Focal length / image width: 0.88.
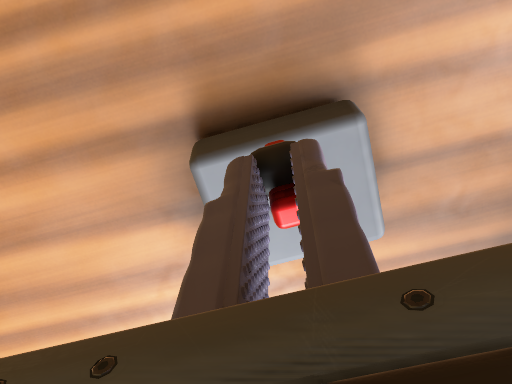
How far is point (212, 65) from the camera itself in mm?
308

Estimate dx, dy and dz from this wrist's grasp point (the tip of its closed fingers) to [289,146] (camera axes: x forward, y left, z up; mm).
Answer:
(6, -5, 12)

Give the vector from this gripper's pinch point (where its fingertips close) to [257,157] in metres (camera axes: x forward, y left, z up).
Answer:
(0.006, 0.009, 0.008)

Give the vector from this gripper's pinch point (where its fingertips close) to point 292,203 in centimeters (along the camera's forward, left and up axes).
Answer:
(-0.5, -0.5, -1.2)

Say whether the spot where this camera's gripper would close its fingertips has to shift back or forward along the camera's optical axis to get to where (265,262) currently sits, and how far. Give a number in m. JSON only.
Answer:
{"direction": "back", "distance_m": 0.040}

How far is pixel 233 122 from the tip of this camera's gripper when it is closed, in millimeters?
150

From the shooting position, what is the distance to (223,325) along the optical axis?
0.074 metres

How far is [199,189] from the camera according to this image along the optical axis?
0.304m

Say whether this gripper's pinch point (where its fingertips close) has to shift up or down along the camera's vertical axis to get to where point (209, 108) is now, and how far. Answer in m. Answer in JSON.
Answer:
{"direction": "up", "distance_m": 0.052}

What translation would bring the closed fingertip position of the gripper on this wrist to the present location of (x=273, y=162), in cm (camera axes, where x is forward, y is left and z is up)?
(0.4, 0.2, 0.5)

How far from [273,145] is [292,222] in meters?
0.035

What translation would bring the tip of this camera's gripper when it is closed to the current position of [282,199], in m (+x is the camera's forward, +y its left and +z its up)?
(-0.003, -0.001, -0.010)

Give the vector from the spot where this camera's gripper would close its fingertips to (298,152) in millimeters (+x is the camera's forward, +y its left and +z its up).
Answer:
(-18, -6, 8)

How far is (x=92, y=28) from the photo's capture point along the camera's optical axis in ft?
0.966

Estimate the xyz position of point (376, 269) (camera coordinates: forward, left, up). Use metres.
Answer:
(0.092, -0.025, -0.016)

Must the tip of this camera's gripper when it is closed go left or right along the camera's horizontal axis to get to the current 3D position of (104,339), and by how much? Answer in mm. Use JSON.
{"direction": "left", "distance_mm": 36}

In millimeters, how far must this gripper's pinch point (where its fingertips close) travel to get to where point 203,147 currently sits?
130

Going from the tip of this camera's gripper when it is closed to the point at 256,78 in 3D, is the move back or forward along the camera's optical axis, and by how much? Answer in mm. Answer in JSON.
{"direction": "forward", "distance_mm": 128}
